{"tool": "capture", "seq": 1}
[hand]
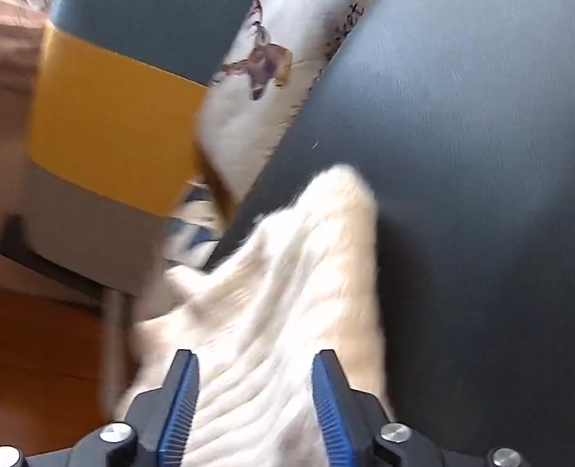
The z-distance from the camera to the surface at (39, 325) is 139.0 cm.
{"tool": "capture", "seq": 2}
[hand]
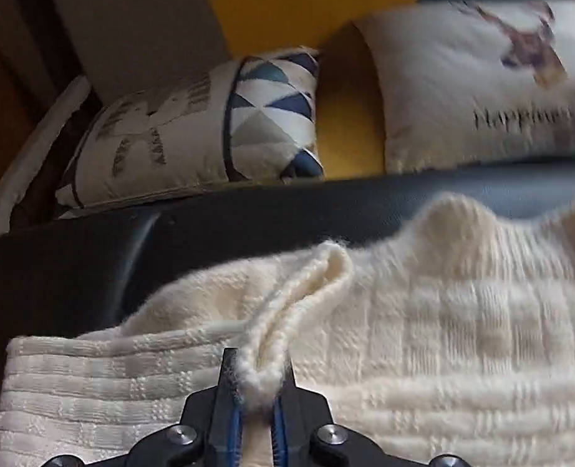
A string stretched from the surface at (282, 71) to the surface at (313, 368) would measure 55.9 cm.
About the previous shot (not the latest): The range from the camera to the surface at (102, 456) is 6.1 cm.
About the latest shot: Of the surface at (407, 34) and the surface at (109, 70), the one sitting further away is the surface at (109, 70).
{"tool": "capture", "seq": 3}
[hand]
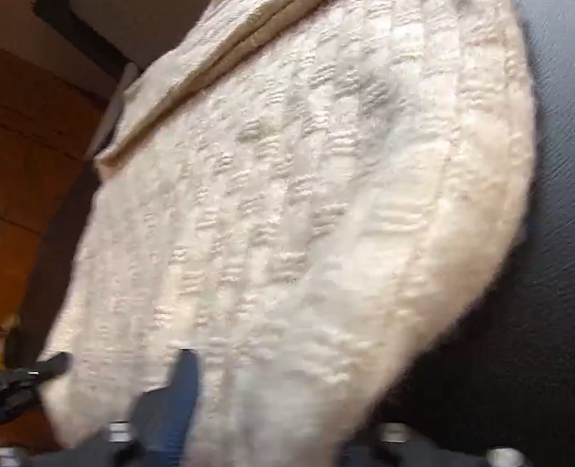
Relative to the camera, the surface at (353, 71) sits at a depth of 16.9 cm.
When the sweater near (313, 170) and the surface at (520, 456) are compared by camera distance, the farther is the sweater near (313, 170).
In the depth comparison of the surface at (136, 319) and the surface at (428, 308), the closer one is the surface at (428, 308).
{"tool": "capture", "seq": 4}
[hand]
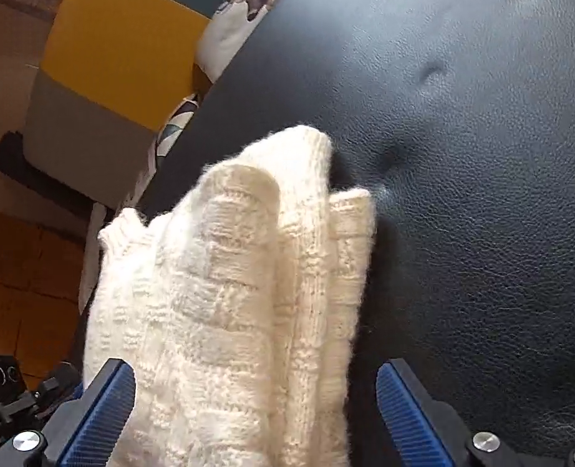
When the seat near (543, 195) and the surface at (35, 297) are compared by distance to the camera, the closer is the seat near (543, 195).
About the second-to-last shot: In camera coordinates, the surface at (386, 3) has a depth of 17.3 cm.
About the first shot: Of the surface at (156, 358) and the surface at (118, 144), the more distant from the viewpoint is the surface at (118, 144).
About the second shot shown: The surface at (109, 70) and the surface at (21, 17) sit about 32.5 cm from each other.
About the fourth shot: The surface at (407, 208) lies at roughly 17.7 cm from the camera.
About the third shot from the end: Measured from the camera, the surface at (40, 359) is 17.7 cm away.
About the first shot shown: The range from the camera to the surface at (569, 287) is 8.7 cm.
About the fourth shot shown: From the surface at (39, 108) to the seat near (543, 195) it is 127.4 cm.
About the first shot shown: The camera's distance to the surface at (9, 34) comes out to 67.3 cm.
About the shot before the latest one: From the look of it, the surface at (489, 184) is 9.7 cm from the camera.
